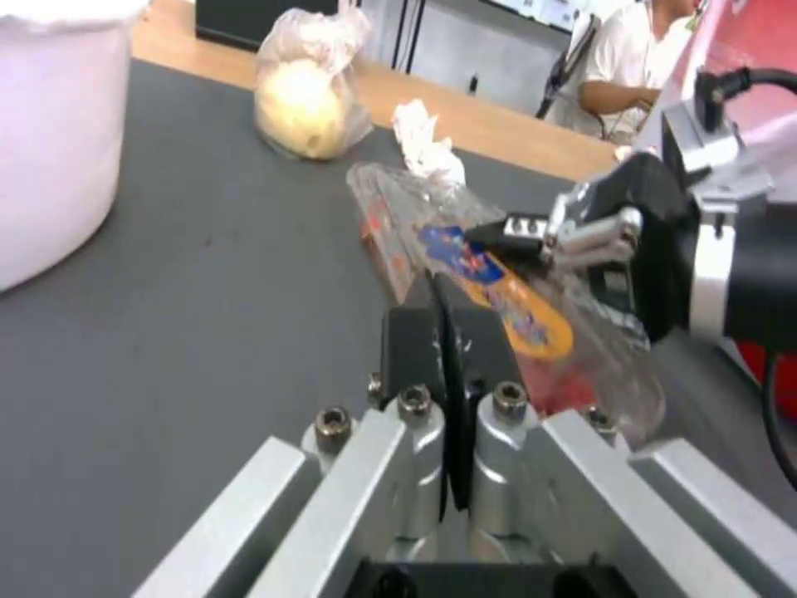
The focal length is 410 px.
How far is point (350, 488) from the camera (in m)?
0.071
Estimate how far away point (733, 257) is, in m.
0.171
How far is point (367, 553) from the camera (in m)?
0.070
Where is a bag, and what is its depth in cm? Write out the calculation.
Location: (308, 113)
Endpoints: (256, 84), (354, 83)
Size in the image = √((354 - 256)² + (84 - 83)²) = 98 px
True size ≈ 8.3 cm
Depth = focal length · true size / size in the image = 410 · 8.3 / 98 = 34.7 cm
